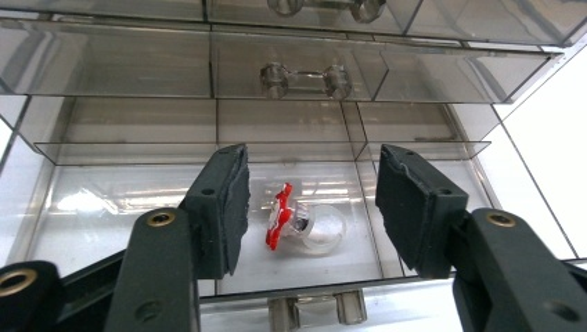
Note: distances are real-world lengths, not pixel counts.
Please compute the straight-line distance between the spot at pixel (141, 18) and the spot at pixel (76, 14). 0.018 metres
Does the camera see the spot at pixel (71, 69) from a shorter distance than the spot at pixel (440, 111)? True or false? true
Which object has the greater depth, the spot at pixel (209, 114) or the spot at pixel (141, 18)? the spot at pixel (209, 114)
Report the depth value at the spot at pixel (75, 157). 0.140 metres
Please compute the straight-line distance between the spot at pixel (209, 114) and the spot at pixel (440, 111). 0.147 metres
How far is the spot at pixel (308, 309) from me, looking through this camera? 0.116 metres
